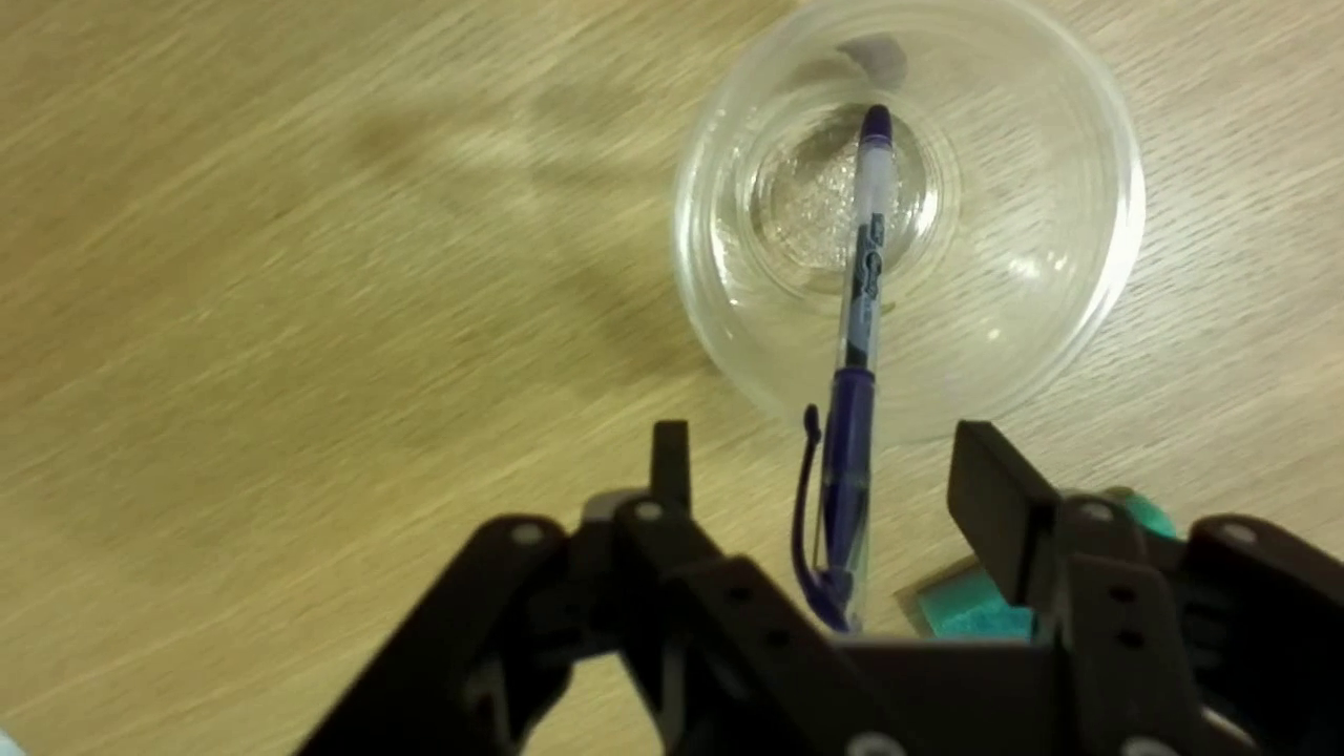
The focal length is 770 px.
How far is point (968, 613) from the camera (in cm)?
25.2
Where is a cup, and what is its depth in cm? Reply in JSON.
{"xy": [1034, 201], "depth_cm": 22.7}
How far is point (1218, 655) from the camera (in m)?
0.115
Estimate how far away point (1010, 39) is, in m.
0.211
